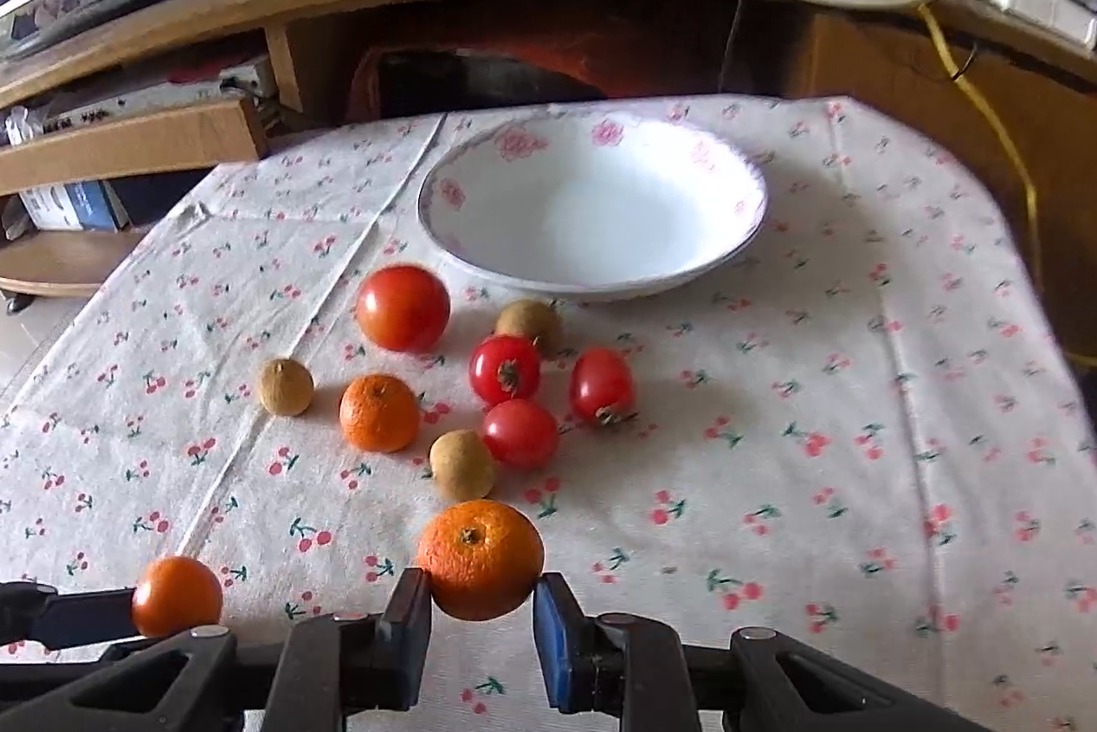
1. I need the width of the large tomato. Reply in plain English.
The real-world width of the large tomato is close to 4.3 cm.
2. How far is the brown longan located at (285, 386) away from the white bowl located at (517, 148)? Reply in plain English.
The white bowl lies at a distance from the brown longan of about 21.4 cm.
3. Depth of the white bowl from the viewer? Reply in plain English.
Measured from the camera, the white bowl is 37.2 cm away.
